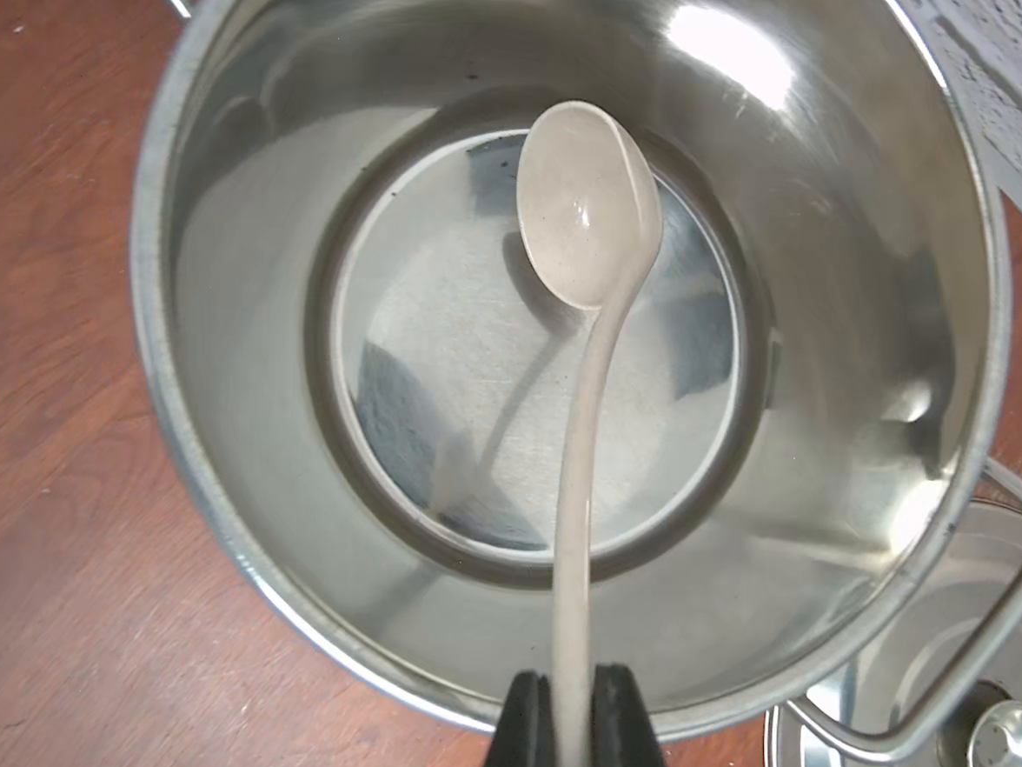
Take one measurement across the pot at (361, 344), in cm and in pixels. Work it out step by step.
Physical size ≈ 25.7 cm
Edges: (135, 311), (1010, 311)
Size in the image = 1010 - 135 = 875 px
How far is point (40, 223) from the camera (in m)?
0.296
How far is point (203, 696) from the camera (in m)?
0.289
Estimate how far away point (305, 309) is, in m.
0.301
